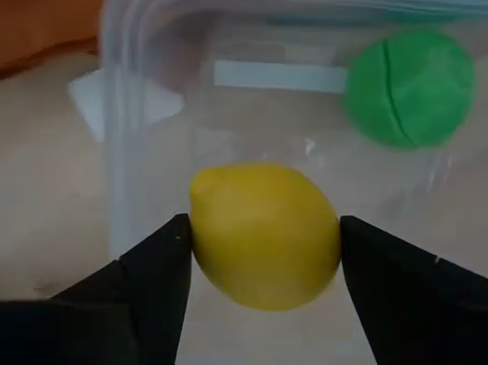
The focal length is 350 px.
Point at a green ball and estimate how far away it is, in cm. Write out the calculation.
Pixel: (408, 89)
Endpoints: (404, 149), (414, 29)
Size in pixels = sqrt((414 - 404)**2 + (149 - 29)**2) = 120 px
Actual size ~ 4.9 cm
Depth = focal length * actual size / size in pixels = 350 * 4.9 / 120 = 14.3 cm
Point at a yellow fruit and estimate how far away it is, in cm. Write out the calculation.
Pixel: (263, 234)
Endpoints: (262, 163), (268, 310)
Size in pixels = sqrt((268 - 262)**2 + (310 - 163)**2) = 147 px
Actual size ~ 4.4 cm
Depth = focal length * actual size / size in pixels = 350 * 4.4 / 147 = 10.5 cm
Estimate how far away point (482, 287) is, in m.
0.062
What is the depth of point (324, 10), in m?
0.159
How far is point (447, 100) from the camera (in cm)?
13.3
